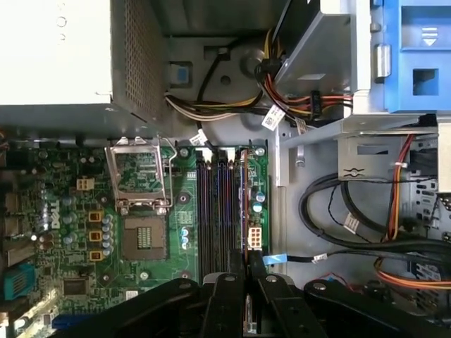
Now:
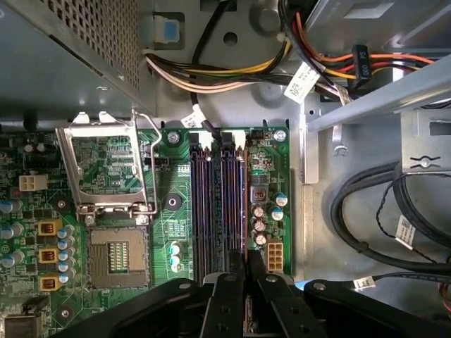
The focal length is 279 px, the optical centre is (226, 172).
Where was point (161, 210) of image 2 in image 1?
[175, 204]
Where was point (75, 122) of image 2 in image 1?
[118, 143]
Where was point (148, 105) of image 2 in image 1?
[166, 129]
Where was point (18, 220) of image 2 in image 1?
[73, 210]
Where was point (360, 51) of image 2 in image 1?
[314, 94]
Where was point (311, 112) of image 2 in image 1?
[283, 134]
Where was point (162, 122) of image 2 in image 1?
[176, 141]
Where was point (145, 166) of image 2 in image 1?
[164, 173]
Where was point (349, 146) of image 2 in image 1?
[310, 159]
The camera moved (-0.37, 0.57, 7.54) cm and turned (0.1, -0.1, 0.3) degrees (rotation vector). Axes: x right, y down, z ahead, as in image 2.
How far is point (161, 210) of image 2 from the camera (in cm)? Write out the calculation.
In image 1: (175, 204)
Lens distortion: small
Without the rotation = (175, 204) rotated by (-0.1, 0.1, -0.3) degrees = (176, 205)
Shift in x = 176 − 161 = 15 px
Pixels from centre = 176 − 226 = -50 px
Depth = (focal length × move right − pixels from centre × move ahead) ÷ shift = (279 × (-0.37) − (-50) × 7.54) ÷ 15 = (-103.23 − (-377)) ÷ 15 = 273.77 ÷ 15 = 18.3 cm
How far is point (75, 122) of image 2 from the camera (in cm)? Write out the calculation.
In image 1: (118, 143)
Lens distortion: small
Without the rotation = (118, 143) rotated by (-0.1, 0.1, -0.3) degrees = (118, 144)
Shift in x = 118 − 75 = 43 px
Pixels from centre = 118 − 226 = -108 px
Depth = (focal length × move right − pixels from centre × move ahead) ÷ shift = (279 × (-0.37) − (-108) × 7.54) ÷ 43 = (-103.23 − (-814.32)) ÷ 43 = 711.09 ÷ 43 = 16.5 cm
